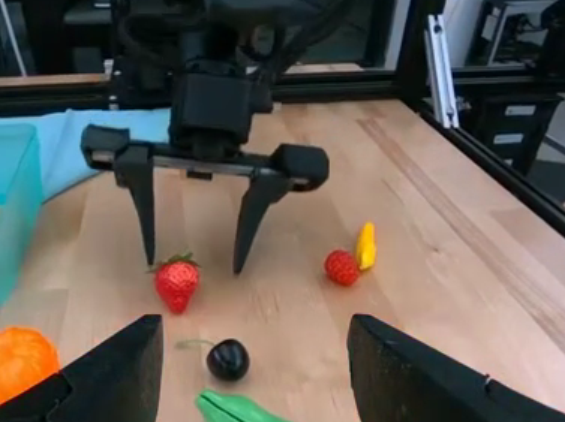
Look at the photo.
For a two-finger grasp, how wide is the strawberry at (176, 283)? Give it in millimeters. 30 mm.
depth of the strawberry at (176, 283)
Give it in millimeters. 332 mm.
